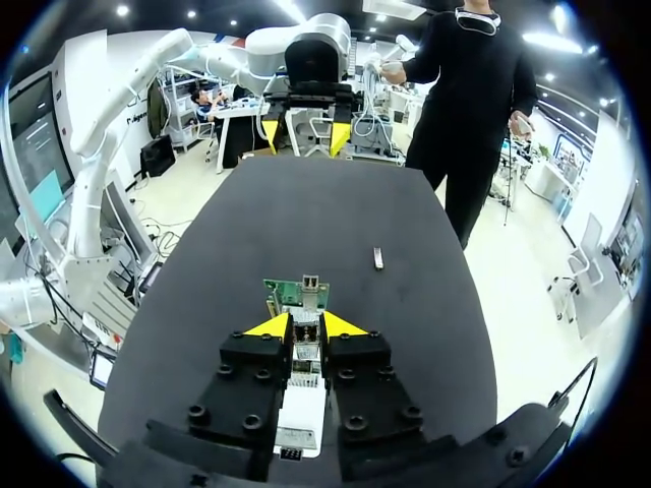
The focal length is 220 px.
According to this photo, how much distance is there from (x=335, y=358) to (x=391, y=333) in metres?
0.28

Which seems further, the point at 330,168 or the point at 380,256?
the point at 330,168

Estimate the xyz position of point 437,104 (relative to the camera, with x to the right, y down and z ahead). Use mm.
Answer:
(484, -520, 616)

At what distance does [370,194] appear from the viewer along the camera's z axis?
22.67 inches

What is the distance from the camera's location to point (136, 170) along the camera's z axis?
2.51 meters

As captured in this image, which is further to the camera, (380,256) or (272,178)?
(272,178)

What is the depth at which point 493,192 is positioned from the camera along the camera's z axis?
2131 millimetres

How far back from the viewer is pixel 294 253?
42.7cm

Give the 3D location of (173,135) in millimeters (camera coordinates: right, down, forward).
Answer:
(-2518, -1828, 2944)

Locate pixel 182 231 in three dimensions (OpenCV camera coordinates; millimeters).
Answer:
(-1149, -53, 1640)

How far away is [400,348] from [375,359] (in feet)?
0.87

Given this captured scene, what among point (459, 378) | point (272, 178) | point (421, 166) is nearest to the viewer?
point (459, 378)

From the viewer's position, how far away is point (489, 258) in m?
1.39

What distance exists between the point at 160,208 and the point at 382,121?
2731 mm

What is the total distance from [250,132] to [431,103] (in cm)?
201.9

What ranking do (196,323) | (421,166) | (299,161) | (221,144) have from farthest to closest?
(221,144) > (421,166) > (299,161) > (196,323)

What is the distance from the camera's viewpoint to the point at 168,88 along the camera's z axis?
239.0 cm

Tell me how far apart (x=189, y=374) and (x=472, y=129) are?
1042 mm

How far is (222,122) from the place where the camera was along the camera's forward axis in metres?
2.18

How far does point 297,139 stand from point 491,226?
2.45 meters

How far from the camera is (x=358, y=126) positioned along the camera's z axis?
2.24 meters

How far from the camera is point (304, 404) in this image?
0.735 ft

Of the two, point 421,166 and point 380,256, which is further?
point 421,166
